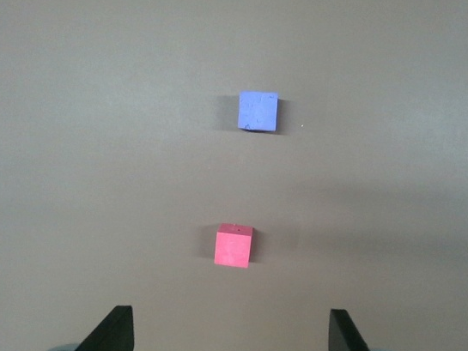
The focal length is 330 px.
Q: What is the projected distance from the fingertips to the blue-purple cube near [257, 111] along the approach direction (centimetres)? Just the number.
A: 38.6
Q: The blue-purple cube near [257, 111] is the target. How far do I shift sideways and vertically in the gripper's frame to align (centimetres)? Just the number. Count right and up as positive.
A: (+1.7, +17.5)
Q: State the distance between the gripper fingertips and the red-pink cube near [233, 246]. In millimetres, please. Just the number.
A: 415
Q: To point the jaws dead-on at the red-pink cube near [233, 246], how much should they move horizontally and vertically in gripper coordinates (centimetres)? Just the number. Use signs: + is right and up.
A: (-2.4, -5.2)
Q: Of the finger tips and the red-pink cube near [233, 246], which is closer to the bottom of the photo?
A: the finger tips
